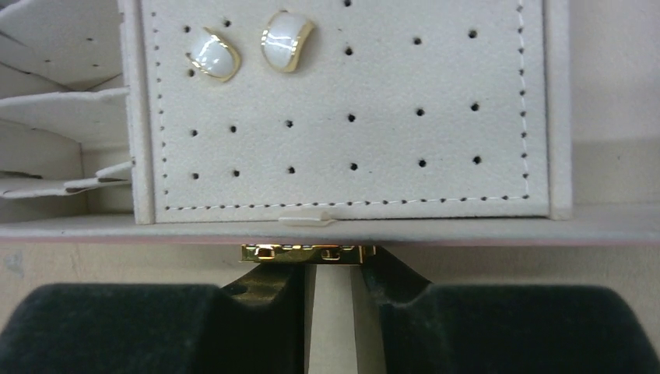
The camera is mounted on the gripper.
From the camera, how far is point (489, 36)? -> 0.07 m
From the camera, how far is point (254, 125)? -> 0.09 m
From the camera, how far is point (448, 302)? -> 0.04 m
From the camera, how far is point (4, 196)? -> 0.10 m
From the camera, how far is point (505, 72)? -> 0.07 m
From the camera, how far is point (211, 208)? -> 0.09 m
